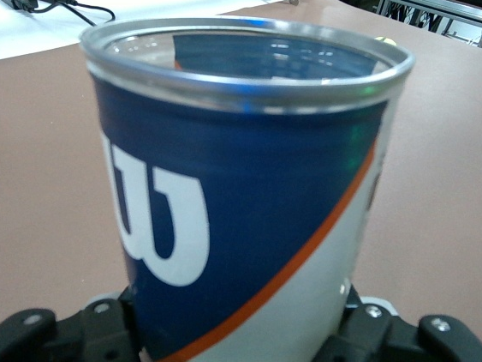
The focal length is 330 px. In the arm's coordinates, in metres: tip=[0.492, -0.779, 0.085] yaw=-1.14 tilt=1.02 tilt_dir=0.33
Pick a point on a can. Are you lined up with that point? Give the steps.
Can: pixel (246, 125)
Spot straight below the gripper: (232, 358)
Offset right in the picture ~ -0.011 m, ignoring height (the point only appears right of the landing spot because of the viewpoint)
Offset up in the picture ~ -0.040 m, ignoring height (the point only appears above the landing spot because of the viewpoint)
Picture right, in the arm's axes = (cos(yaw), sin(yaw)) = (cos(-1.14), sin(-1.14)) = (0.418, -0.909)
Picture up, in the arm's axes = (-sin(yaw), cos(yaw)) = (0.909, 0.418)
Move = offset right * picture right + offset up * picture up = -0.011 * (0.418, -0.909) + (-0.040) * (0.909, 0.418) = (-0.041, -0.007) m
Target = tip + move = (0.492, -0.779) + (-0.041, -0.007) = (0.451, -0.786) m
Length of the move = sqrt((-0.041)**2 + (-0.007)**2) = 0.042 m
Lined up (within 0.02 m)? 0.042 >= 0.02, so no
